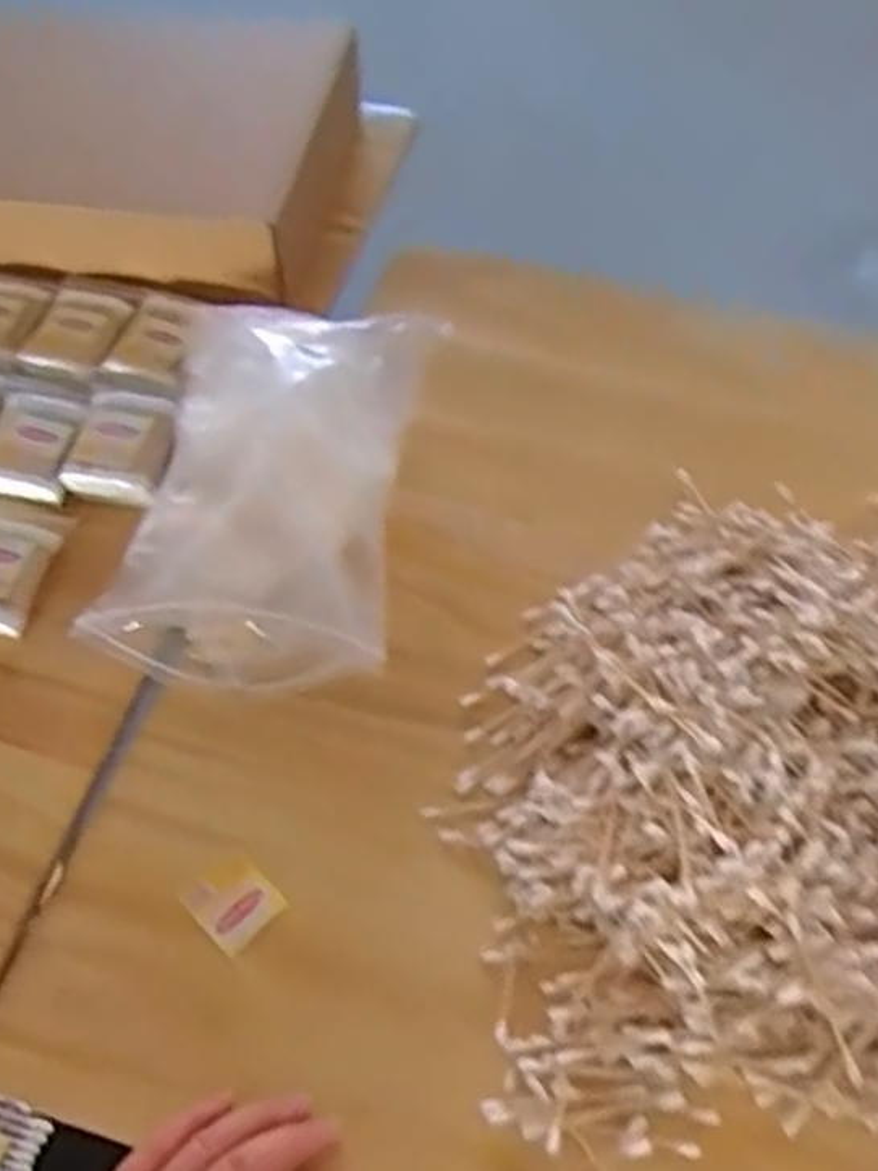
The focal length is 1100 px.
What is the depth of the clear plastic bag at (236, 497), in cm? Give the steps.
Edge pixels: (290, 311), (221, 689)
True size ≈ 22.7 cm
Size in the image = √((290 − 221)² + (689 − 311)²) = 384 px
Distance from the camera = focal length × true size / size in the image = 1100 × 22.7 / 384 = 65.0 cm
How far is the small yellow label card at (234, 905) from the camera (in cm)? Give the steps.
Edge pixels: (202, 931), (261, 872)
True size ≈ 4.1 cm
Size in the image = √((261 − 202)² + (931 − 872)²) = 83 px
Distance from the camera = focal length × true size / size in the image = 1100 × 4.1 / 83 = 54.3 cm
